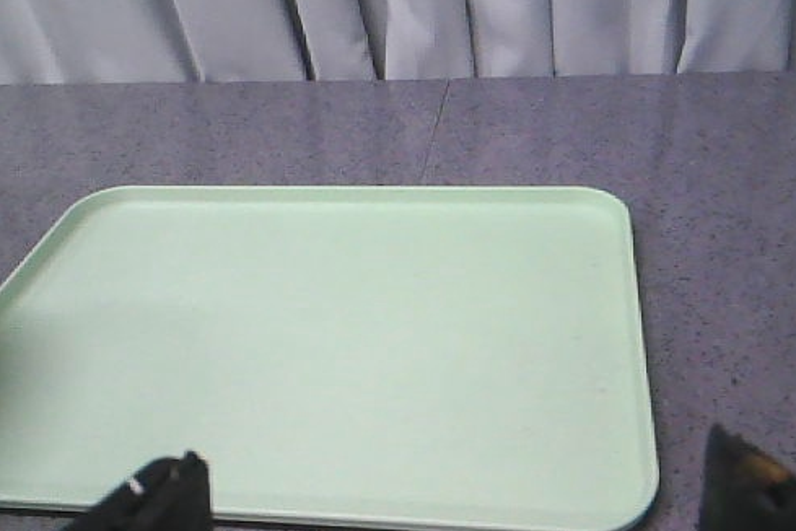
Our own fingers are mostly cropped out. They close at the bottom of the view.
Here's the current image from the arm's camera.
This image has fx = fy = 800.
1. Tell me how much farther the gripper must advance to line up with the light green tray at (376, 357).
Only counting the approach direction, the light green tray at (376, 357) is forward of the fingertip plane by 289 mm.
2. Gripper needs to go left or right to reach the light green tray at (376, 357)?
To center on the light green tray at (376, 357), the arm must translate left.
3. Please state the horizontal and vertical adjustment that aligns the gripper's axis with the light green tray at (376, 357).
In gripper coordinates, pointing the fingers straight at the light green tray at (376, 357) calls for a shift of 36 mm to the left and 113 mm down.
